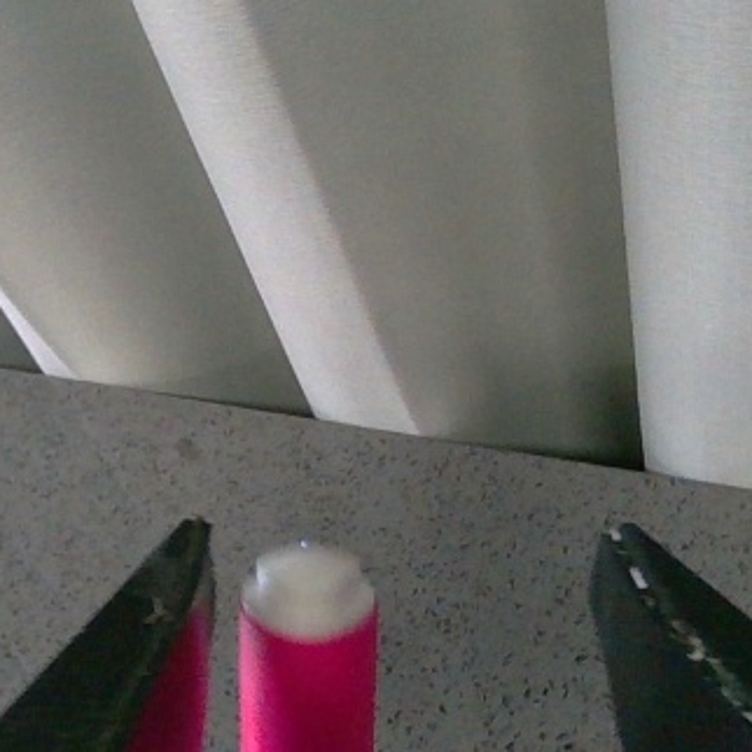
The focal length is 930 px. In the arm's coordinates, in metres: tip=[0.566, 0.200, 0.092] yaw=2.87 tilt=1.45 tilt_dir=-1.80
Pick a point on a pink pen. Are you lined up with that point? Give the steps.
Pink pen: pixel (307, 629)
Where the gripper would land if lowered straight down: (386, 553)
Error right in the picture: about -0.008 m
Error up in the picture: about -0.008 m
Picture right, in the arm's axes = (cos(yaw), sin(yaw)) = (cos(2.87), sin(2.87)) = (-0.963, 0.268)
Picture up, in the arm's axes = (-sin(yaw), cos(yaw)) = (-0.268, -0.963)
Move = error right * picture right + error up * picture up = -0.008 * (-0.963, 0.268) + (-0.008) * (-0.268, -0.963) = (0.010, 0.006) m
Target = tip + move = (0.566, 0.200) + (0.010, 0.006) = (0.576, 0.206) m
Length of the move = sqrt(0.010^2 + 0.006^2) = 0.012 m
Lined up (within 0.02 m)? 0.012 < 0.02, so yes
